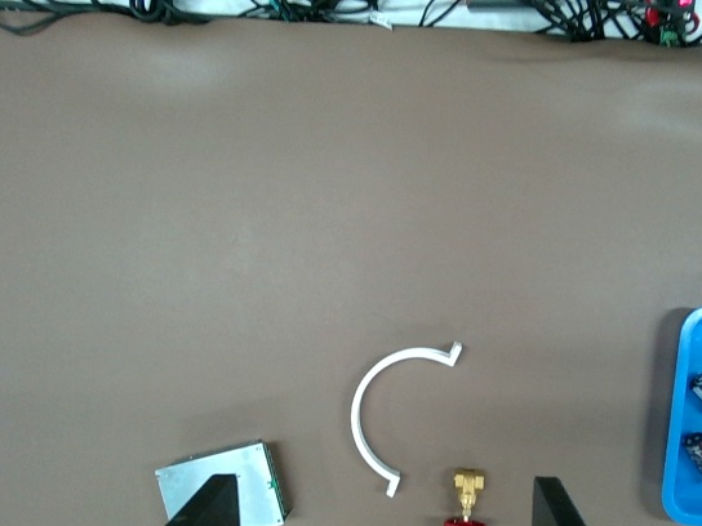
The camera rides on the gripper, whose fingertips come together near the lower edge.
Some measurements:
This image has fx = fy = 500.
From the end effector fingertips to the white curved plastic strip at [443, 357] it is 43.7 cm.
